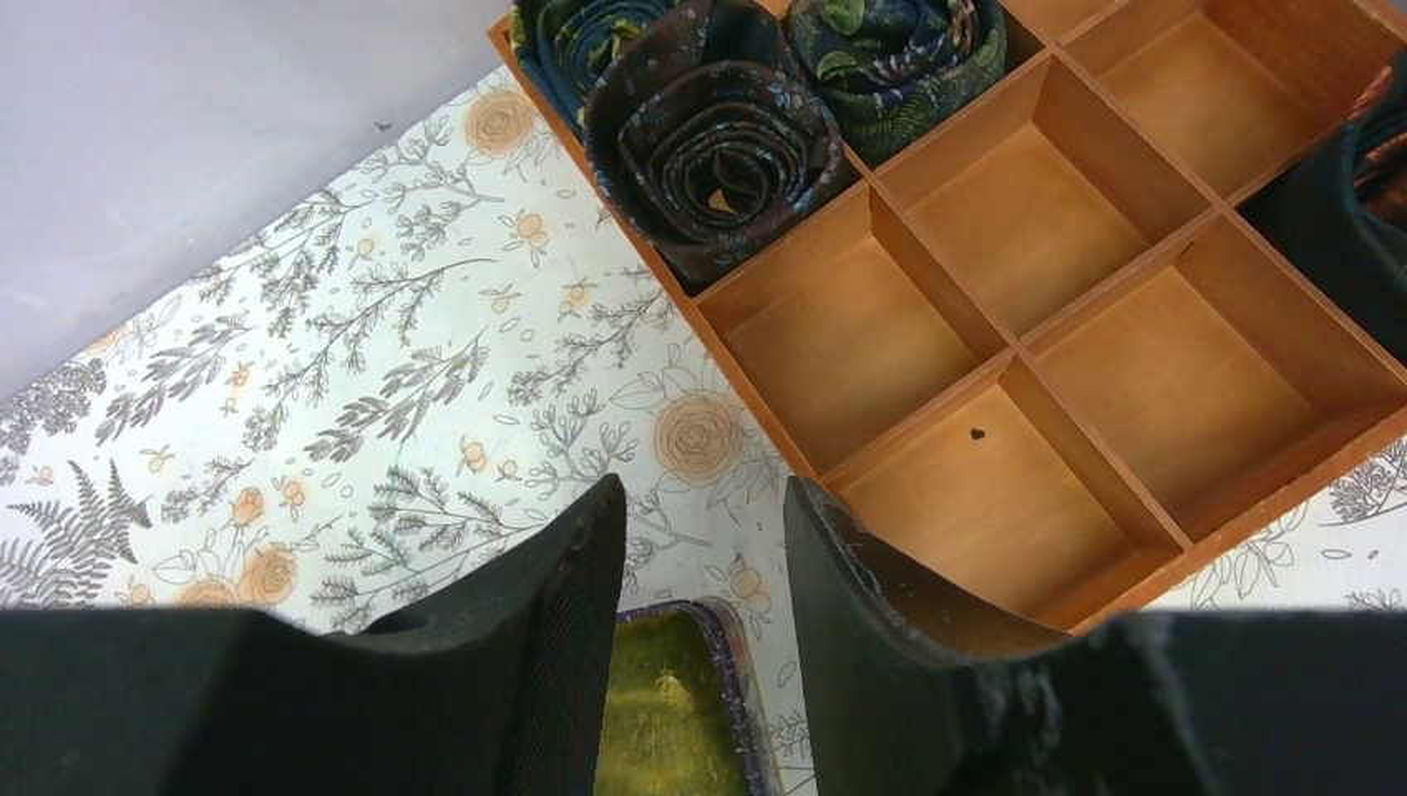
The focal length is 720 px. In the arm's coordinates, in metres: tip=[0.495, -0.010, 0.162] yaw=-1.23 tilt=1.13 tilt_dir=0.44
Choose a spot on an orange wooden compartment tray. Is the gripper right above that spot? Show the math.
Orange wooden compartment tray: pixel (847, 324)
Where the gripper would land: (791, 539)
Error right in the image ~ 0.027 m
Error up in the image ~ 0.090 m
Image right, in the arm's axes = (cos(yaw), sin(yaw)) = (cos(-1.23), sin(-1.23)) = (0.334, -0.942)
Image up, in the arm's axes = (-sin(yaw), cos(yaw)) = (0.942, 0.334)
Move = error right * image right + error up * image up = 0.027 * (0.334, -0.942) + 0.090 * (0.942, 0.334) = (0.094, 0.005) m
Target = tip + move = (0.495, -0.010) + (0.094, 0.005) = (0.589, -0.005) m
Distance to move = sqrt(0.094**2 + 0.005**2) = 0.094 m
Lined up (within 0.02 m)? 0.094 >= 0.02, so no
